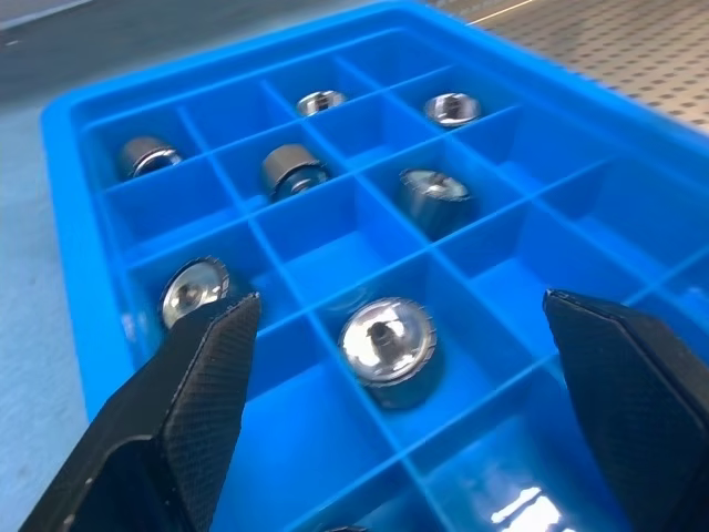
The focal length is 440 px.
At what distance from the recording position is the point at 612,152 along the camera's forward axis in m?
0.189

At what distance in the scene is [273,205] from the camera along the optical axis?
18.2 centimetres

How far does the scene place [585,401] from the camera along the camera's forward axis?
8.6 cm

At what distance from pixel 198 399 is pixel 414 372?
0.088 m

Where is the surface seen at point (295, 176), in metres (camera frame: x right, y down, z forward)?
(-0.027, -0.045, 0.203)

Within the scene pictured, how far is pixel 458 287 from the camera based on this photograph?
0.154 metres

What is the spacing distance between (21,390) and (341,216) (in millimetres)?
154

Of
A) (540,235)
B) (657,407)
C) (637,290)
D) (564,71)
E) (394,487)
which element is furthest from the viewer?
(564,71)

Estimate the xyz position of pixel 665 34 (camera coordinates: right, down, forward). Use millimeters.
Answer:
(258, -198, 351)

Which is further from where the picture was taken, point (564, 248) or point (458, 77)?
point (458, 77)

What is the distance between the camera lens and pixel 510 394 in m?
0.130

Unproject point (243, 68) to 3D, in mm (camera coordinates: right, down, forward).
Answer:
(-63, -118, 246)

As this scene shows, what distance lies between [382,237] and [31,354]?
16.3 centimetres

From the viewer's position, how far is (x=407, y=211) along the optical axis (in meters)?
0.196

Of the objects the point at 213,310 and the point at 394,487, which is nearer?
the point at 213,310

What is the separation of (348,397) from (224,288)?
0.208 feet

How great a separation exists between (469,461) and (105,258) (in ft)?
0.459

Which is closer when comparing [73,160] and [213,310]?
[213,310]

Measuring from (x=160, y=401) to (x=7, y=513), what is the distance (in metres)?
0.140

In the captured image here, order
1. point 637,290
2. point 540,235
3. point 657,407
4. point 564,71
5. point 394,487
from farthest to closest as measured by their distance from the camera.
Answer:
point 564,71
point 540,235
point 637,290
point 394,487
point 657,407

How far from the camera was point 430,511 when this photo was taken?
0.363 ft

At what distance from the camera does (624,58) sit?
0.331 m

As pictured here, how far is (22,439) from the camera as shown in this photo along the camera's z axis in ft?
0.537
